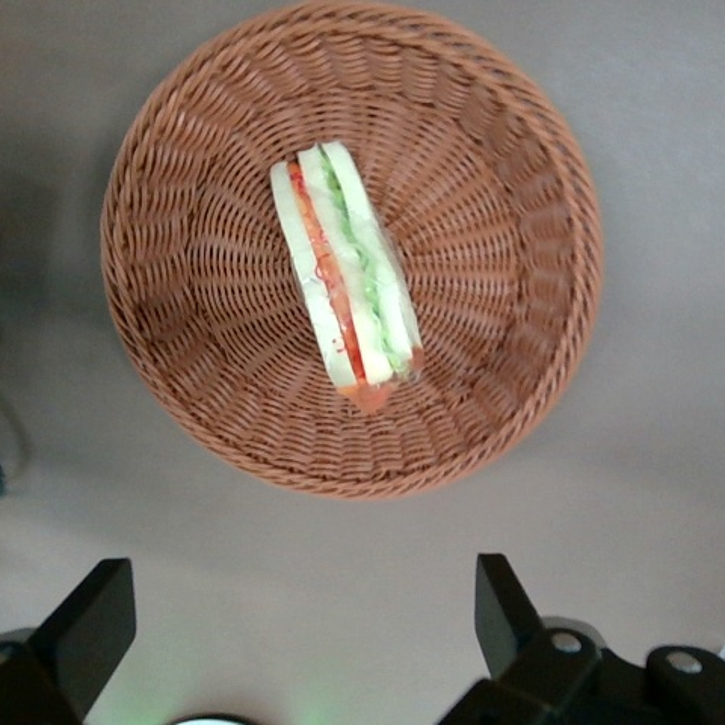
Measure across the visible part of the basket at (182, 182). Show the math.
Real size ≈ 28.9 cm
Edges: (174, 71), (531, 428)
Size in pixels = √((531 − 174)² + (428 − 71)²) = 505 px
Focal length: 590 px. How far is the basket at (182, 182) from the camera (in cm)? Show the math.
Depth = focal length × real size / size in pixels = 590 × 28.9 / 505 = 33.8 cm
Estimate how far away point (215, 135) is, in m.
0.348
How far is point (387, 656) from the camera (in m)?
0.530
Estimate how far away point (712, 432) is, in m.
0.434
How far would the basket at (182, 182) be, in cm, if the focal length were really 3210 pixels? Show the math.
Depth = focal length × real size / size in pixels = 3210 × 28.9 / 505 = 183.7 cm
